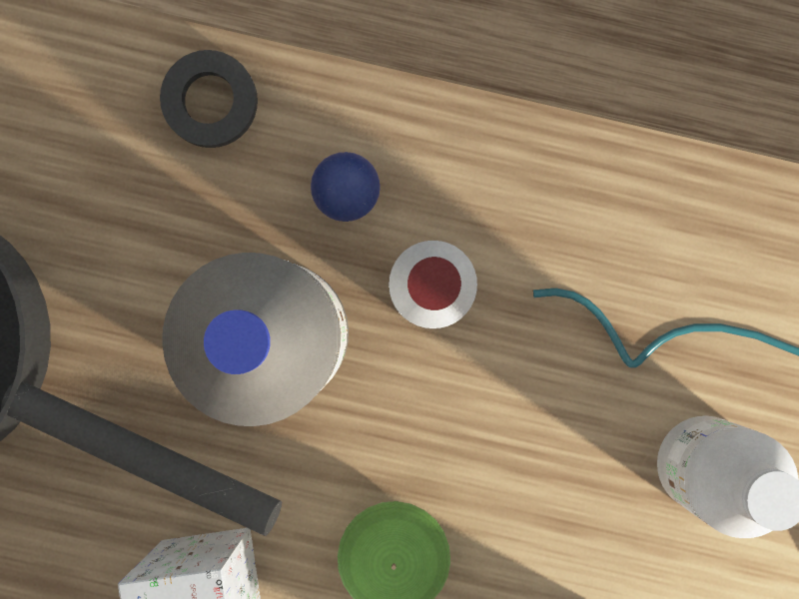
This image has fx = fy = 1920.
how far is it the bottle at [432, 284] to the spot at [422, 511]
(in metres) 0.169 m.
Work out how far the spot at [448, 284] is from the camera's viewpoint. (in metres) 1.068 m.
Compute the depth of the bottle at [432, 284] in camera coordinates. (in metres) 1.068 m.
Quick one: the spot at [503, 225] nearer the lens than the spot at [737, 512]? Reply YES or NO. NO.
what is distance of the spot at [424, 259] to the camera
(in metres) 1.068 m.
Give the depth of the spot at [325, 178] relative to the camera. (in metres) 1.166 m.
What is the depth value of the spot at [422, 511] (metres)? 1.166 m.
